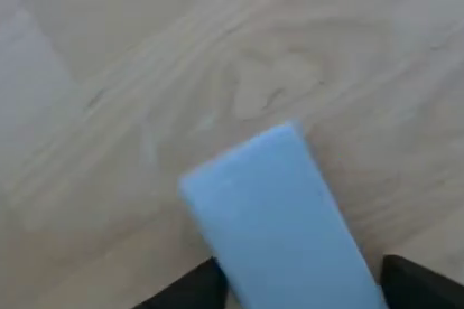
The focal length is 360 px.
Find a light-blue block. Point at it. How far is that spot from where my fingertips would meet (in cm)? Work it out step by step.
Where the fingertips would meet: at (303, 267), depth ≈ 11.0 cm
Light-blue block: at (258, 195), depth ≈ 9.3 cm
Forward = object depth - fingertip depth = 9.3 - 11.0 = -1.7 cm
Right of the fingertips ≈ -1.3 cm
Down from the fingertips ≈ -2.1 cm
Total distance = √(forward² + right² + down²) = √((-1.7)² + (-1.3)² + (-2.1)²) = 3.0 cm
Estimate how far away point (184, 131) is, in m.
0.11
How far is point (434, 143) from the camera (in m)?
0.11
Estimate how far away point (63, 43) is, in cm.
11.0
